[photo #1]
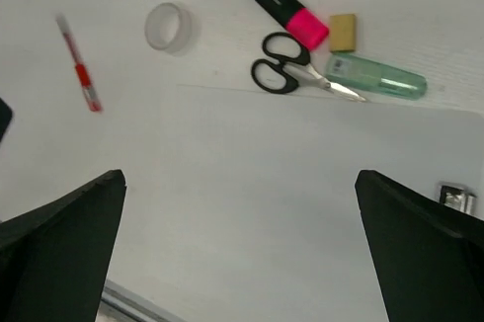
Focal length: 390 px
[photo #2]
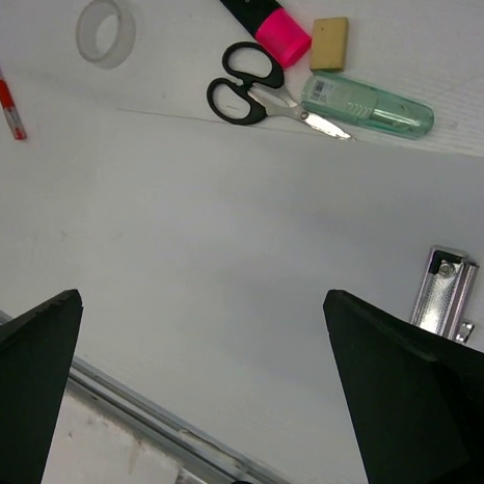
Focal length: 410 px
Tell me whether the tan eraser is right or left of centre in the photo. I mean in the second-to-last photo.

Right.

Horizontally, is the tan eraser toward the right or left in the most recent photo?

Right.

